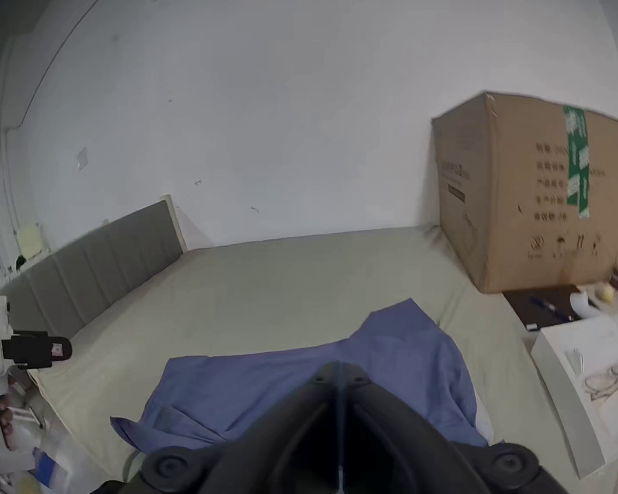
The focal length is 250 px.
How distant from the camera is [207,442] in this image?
30.3 centimetres

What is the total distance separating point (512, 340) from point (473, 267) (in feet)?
0.890

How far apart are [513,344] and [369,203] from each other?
2.884 ft

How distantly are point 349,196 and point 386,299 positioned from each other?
65.2cm

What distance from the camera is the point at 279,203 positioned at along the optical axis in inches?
48.69

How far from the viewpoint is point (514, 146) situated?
37.6cm

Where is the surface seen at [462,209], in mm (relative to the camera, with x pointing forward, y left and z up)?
(674, -483, 127)

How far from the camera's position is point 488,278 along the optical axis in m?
0.506

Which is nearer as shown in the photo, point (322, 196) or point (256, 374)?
point (256, 374)

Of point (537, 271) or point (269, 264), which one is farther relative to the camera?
point (269, 264)

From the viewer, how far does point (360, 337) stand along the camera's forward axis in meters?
0.485

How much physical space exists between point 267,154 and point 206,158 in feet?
1.240

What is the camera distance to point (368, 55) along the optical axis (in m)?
0.856

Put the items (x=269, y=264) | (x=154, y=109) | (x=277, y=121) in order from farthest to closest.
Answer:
(x=154, y=109), (x=277, y=121), (x=269, y=264)

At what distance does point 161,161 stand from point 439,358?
168.0 cm

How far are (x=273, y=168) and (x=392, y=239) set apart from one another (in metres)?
0.667

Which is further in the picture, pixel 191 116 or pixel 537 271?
pixel 191 116

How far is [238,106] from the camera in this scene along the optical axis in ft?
3.590

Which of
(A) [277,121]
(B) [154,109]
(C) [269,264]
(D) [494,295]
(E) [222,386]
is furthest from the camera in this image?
(B) [154,109]

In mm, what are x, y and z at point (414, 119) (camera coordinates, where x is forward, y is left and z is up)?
(918, -446, 571)

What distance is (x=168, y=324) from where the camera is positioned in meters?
0.683

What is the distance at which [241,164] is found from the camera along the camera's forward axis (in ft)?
3.970

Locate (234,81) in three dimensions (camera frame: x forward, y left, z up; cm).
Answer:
(104.5, 39.9, 84.3)
